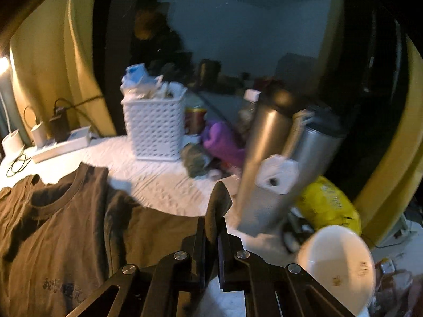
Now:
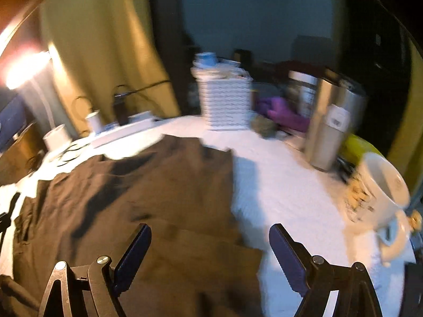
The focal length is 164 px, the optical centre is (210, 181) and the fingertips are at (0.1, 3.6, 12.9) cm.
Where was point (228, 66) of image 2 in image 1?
[157, 83]
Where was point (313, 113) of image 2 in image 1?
[245, 160]
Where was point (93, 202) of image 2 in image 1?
[17, 231]
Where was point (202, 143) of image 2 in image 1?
[109, 181]
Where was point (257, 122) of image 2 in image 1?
[185, 154]
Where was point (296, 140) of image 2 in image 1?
[230, 182]
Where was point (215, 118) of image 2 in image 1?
[138, 146]
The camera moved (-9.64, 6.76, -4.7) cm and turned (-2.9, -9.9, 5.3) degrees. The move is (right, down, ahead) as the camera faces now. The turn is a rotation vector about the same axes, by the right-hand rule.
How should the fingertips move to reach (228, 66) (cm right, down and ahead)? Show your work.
Match in image 1: (157, 83)
Lens distortion: too large to triangulate
Estimated depth ≈ 24.1 cm
Right of the camera ≈ 3.4 cm
Down from the camera ≈ -20.6 cm
From the fingertips = (right, down, depth) − fingertips = (3.4, -20.6, 24.1) − (0.1, 3.6, 12.9) = (3.3, -24.2, 11.2) cm
Would closing now pinch that exact spot? no
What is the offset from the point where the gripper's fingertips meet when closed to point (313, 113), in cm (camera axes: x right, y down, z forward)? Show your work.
Match in image 1: (245, 160)
Lens distortion: too large to triangulate
Estimated depth ≈ 20.1 cm
Right of the camera ≈ 15.9 cm
Down from the camera ≈ -10.5 cm
From the fingertips = (right, down, depth) − fingertips = (15.9, -10.5, 20.1) − (0.1, 3.6, 12.9) = (15.8, -14.1, 7.2) cm
Would closing now pinch that exact spot? no
